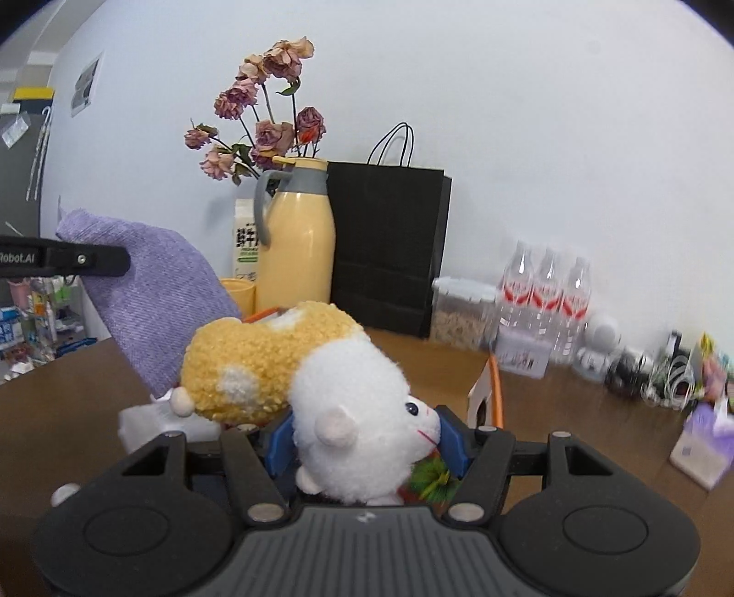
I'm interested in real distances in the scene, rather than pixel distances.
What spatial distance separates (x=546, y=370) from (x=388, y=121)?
0.63 m

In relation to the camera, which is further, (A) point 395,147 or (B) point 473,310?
(A) point 395,147

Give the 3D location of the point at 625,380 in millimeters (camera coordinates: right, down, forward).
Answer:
(522, 98, 540)

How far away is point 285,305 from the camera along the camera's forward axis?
577 mm

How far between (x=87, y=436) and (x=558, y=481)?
401 millimetres

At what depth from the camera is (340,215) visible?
2.159 feet

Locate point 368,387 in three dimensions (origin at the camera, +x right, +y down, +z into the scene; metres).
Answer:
(0.000, 0.020, 0.119)

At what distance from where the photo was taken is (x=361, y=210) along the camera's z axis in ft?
2.09

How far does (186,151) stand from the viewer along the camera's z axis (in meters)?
0.89

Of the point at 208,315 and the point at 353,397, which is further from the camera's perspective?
the point at 208,315

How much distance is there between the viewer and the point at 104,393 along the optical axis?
33.6cm

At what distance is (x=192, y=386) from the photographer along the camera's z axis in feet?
0.46

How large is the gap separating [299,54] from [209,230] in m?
0.65

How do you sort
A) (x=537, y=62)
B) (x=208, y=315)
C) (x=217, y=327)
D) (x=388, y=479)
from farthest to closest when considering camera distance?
(x=537, y=62) → (x=208, y=315) → (x=217, y=327) → (x=388, y=479)

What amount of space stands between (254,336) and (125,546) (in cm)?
11.5

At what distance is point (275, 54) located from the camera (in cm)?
38.7

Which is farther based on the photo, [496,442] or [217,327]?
[217,327]

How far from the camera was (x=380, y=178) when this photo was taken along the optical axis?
0.60 metres

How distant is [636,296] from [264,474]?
2.563 ft

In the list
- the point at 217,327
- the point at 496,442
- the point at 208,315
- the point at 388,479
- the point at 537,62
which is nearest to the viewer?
the point at 496,442

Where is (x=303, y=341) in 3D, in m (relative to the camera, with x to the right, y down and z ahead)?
(-0.027, 0.004, 0.145)

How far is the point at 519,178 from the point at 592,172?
16.5cm

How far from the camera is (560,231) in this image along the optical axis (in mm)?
597
